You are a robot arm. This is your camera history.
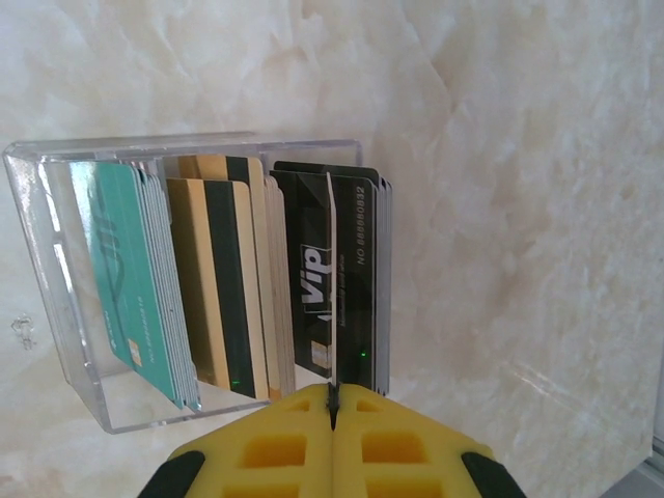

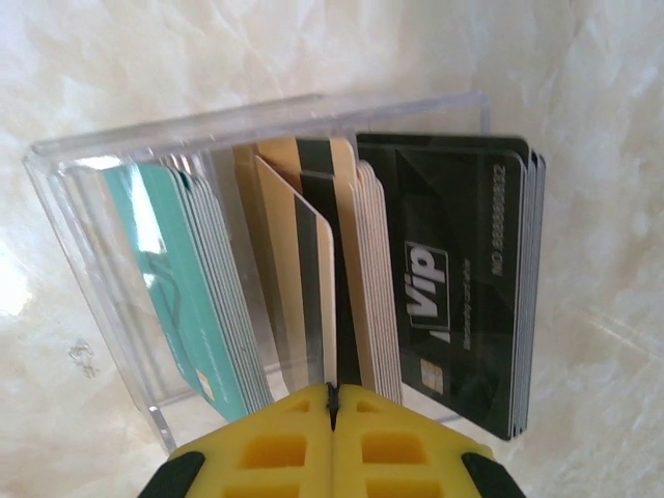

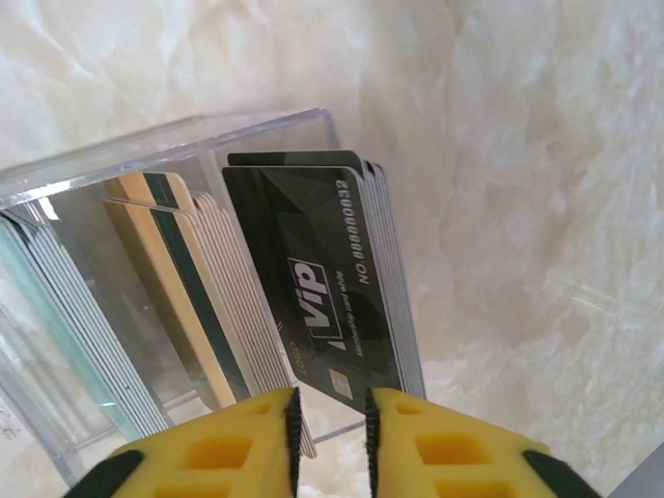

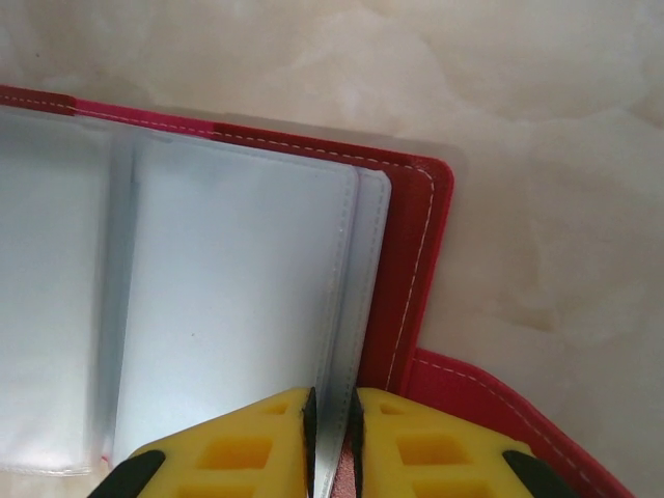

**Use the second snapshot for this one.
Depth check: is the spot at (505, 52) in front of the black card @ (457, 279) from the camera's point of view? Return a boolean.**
false

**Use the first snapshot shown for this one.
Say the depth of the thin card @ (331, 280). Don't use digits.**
six inches

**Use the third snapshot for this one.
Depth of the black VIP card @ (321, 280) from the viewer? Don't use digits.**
four inches

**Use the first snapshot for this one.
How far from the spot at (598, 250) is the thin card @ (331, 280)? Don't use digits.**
eleven inches

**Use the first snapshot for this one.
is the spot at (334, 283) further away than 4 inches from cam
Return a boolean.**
true

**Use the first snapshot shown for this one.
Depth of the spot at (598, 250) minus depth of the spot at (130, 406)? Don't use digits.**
five inches

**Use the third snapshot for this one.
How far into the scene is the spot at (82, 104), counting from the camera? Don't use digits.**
five inches

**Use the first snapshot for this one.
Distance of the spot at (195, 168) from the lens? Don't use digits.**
five inches

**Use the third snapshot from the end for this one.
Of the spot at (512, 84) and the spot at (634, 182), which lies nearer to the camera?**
the spot at (512, 84)

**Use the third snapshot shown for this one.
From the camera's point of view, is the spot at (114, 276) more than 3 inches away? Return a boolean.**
true

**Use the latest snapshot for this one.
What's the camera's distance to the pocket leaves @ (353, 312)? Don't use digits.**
four inches

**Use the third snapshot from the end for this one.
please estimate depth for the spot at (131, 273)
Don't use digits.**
six inches

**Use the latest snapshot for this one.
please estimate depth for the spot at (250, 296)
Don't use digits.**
four inches

